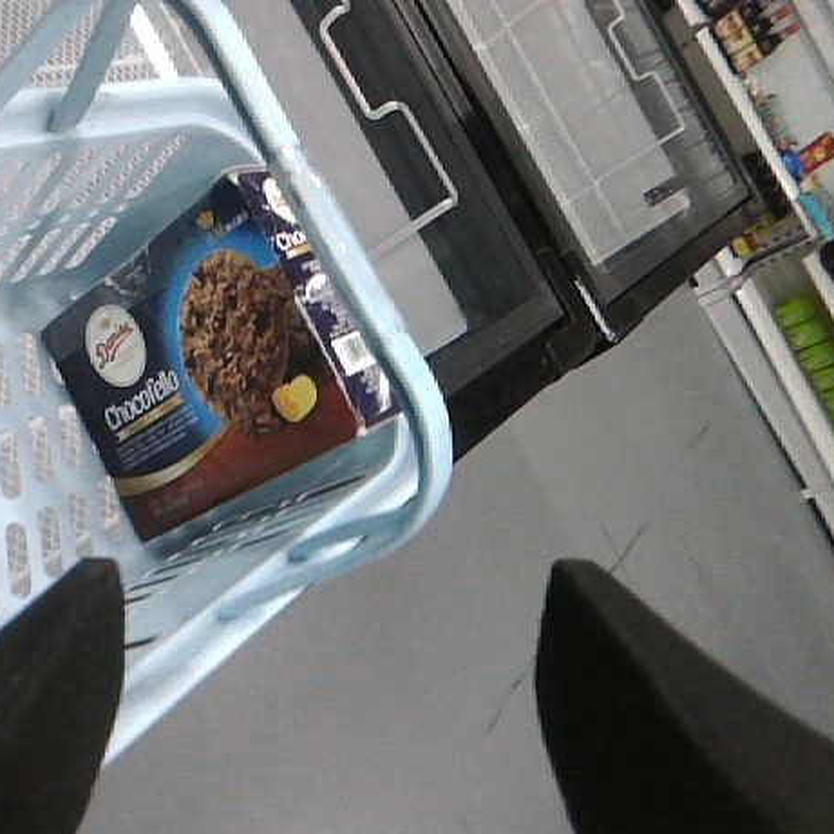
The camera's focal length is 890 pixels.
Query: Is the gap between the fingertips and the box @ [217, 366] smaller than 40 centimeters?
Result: yes
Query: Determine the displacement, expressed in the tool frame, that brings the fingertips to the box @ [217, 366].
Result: left 5.2 centimeters; down 6.3 centimeters; forward 27.7 centimeters
